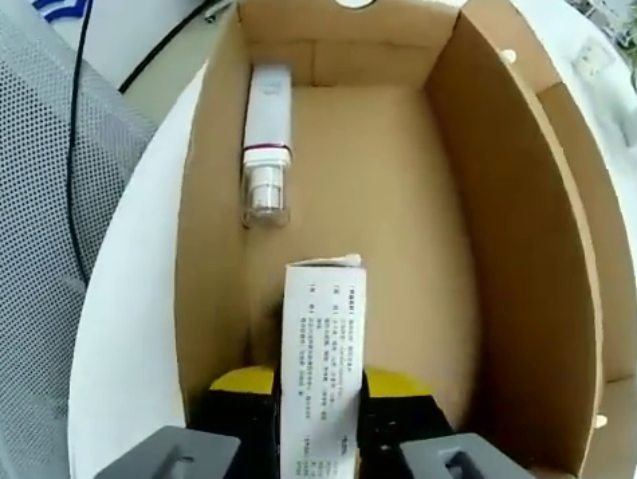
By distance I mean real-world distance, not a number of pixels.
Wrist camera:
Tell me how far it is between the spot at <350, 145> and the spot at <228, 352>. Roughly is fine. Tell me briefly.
15 cm or so.
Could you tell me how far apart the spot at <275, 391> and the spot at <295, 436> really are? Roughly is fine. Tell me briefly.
Estimated: 2 cm.
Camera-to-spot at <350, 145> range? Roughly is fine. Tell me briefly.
19 cm.
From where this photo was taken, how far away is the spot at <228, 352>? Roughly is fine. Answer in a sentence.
That's 11 cm.
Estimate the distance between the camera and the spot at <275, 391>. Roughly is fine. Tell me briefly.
9 cm.
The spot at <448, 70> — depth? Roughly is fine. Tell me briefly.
About 17 cm.
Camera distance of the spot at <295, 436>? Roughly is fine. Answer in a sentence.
The camera is 8 cm from the spot at <295, 436>.
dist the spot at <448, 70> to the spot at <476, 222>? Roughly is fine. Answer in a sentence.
I'd say 11 cm.
